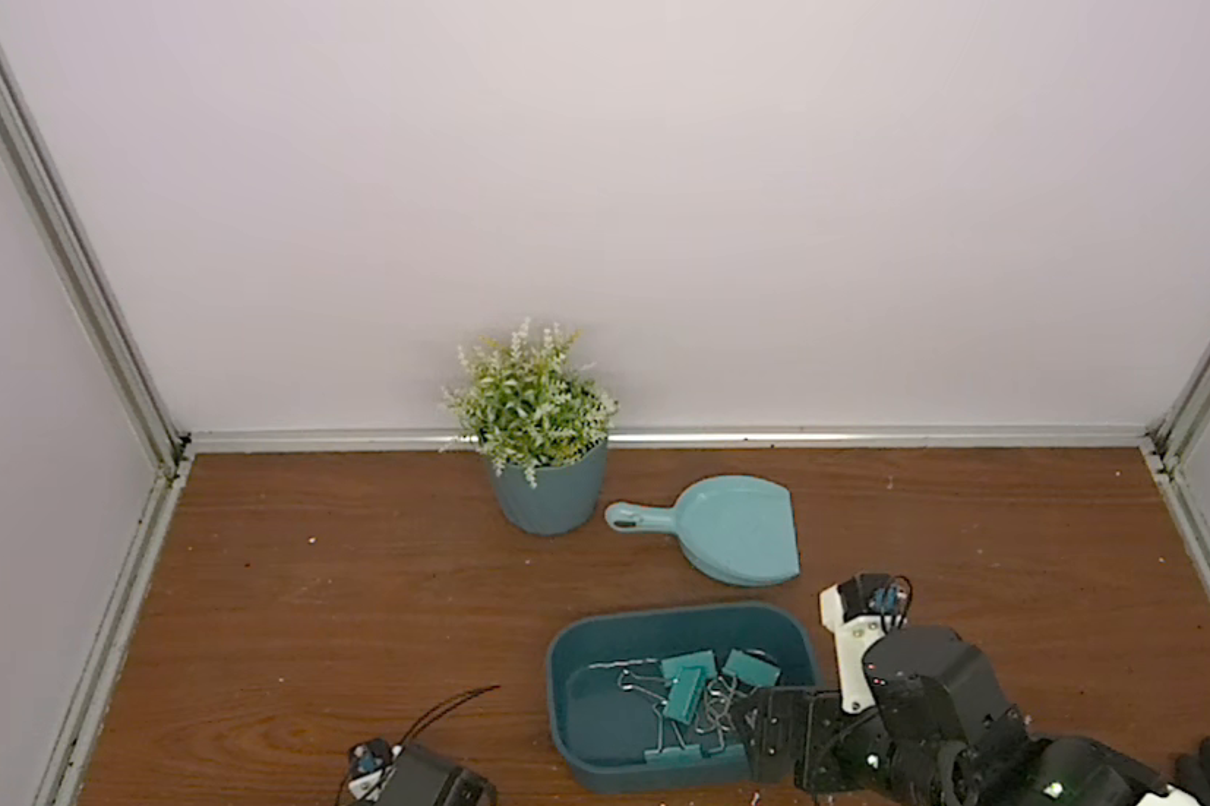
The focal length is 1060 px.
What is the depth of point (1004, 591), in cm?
112.1
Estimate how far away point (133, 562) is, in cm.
119.5
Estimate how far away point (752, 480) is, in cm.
117.3
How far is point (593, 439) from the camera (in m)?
1.05
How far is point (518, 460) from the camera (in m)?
1.04
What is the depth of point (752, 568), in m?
1.11
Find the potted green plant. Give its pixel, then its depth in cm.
(527, 400), 102.9 cm
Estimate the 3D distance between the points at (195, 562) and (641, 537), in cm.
48.0
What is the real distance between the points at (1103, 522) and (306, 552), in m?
0.88
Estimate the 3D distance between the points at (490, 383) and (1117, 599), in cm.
68.2
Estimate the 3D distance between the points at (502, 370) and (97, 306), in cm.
43.8
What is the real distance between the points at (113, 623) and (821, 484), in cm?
78.7
